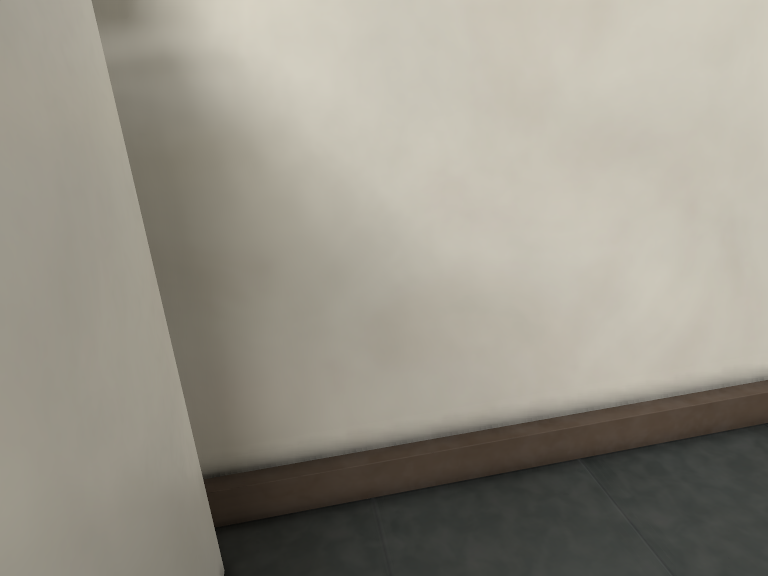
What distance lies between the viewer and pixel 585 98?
90.3 cm

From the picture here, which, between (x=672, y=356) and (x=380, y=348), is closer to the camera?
(x=380, y=348)

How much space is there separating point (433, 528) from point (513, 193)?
0.59 m

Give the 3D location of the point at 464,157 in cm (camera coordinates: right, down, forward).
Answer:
(13.0, -21.1, 89.9)

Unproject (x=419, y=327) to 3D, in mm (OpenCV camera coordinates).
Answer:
(63, 71, 994)

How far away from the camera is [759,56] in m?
0.93

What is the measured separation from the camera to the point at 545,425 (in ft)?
3.57

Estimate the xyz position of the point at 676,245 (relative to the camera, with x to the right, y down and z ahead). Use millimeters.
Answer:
(544, -79, 1034)

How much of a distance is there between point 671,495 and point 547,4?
0.86 metres

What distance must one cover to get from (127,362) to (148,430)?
8.9 cm

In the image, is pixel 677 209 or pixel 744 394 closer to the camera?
pixel 677 209

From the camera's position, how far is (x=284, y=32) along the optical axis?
2.581 ft

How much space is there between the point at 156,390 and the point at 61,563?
29.4 centimetres

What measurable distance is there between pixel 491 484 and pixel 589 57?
770mm

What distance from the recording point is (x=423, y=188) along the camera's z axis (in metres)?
0.91

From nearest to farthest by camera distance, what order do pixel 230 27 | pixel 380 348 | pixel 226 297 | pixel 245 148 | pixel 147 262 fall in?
pixel 147 262 → pixel 230 27 → pixel 245 148 → pixel 226 297 → pixel 380 348

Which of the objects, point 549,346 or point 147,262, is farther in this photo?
point 549,346

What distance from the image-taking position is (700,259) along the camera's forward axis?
105.6 cm

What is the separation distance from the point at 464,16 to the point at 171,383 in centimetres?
66.8

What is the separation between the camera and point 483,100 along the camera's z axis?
87.3cm

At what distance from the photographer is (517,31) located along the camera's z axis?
33.29 inches

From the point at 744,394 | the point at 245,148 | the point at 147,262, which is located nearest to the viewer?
the point at 147,262

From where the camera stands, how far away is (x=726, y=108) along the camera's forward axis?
95.5cm
